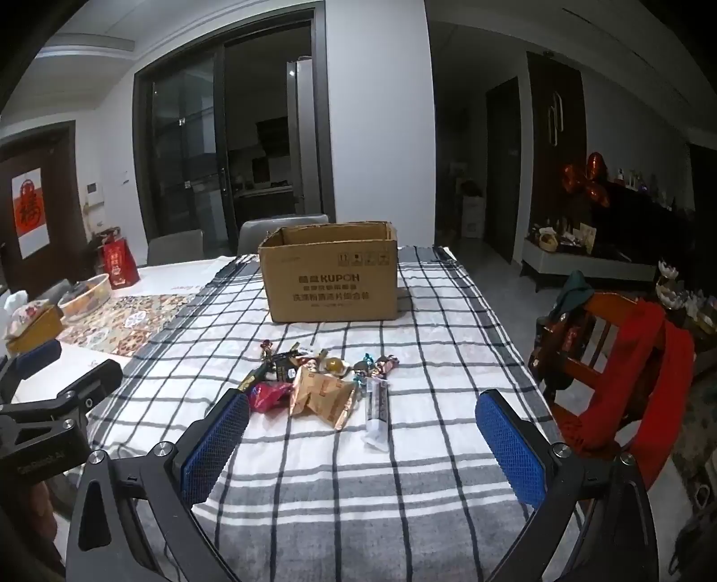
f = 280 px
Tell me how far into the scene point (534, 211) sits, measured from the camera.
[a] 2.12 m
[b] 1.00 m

a

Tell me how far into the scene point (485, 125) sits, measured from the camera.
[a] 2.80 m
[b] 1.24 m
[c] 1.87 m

a

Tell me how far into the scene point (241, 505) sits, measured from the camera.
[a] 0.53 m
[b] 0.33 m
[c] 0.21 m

c

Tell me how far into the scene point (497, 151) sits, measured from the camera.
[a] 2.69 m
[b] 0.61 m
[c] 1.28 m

a

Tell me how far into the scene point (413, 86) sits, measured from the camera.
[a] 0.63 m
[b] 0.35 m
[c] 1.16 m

c

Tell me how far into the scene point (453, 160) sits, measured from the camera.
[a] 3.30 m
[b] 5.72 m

a

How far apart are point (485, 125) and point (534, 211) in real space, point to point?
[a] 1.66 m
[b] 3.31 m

a

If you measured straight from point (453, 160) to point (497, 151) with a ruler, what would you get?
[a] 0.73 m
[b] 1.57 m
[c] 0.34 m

a

